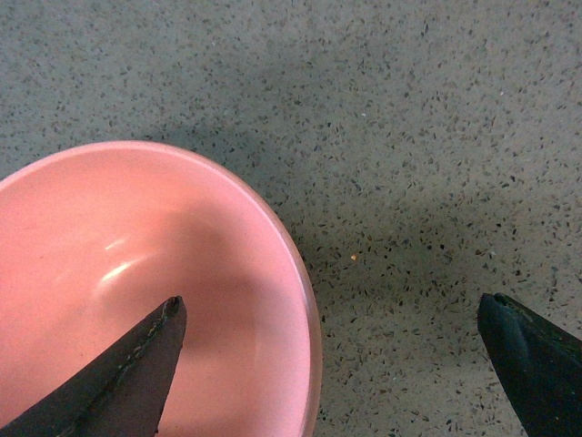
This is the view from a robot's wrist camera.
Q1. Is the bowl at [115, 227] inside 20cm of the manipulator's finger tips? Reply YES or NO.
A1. YES

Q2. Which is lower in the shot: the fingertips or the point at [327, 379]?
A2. the point at [327, 379]

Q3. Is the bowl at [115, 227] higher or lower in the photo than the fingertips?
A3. higher

